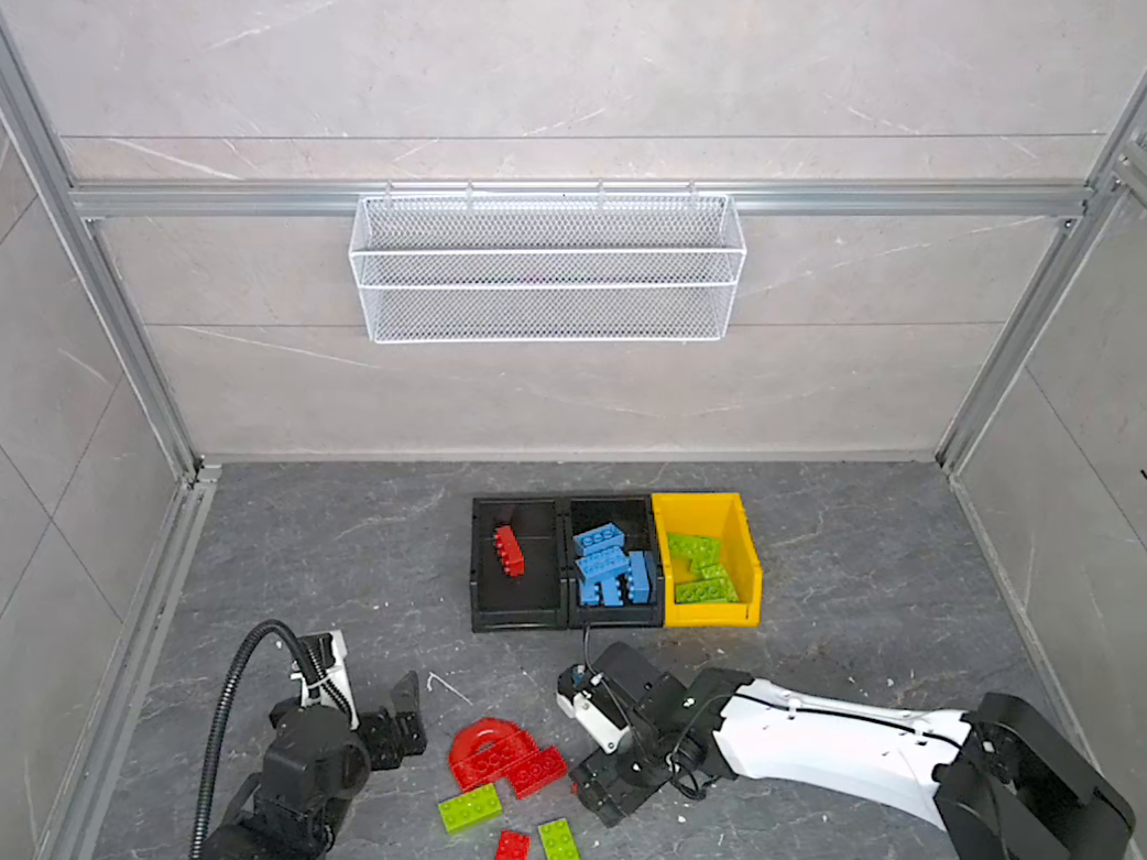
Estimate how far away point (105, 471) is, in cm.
103.7
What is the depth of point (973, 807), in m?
0.450
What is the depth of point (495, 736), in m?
0.932
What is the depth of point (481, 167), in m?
0.922
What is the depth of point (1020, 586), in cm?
112.4
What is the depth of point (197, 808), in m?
0.568
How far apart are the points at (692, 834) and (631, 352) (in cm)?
63.5
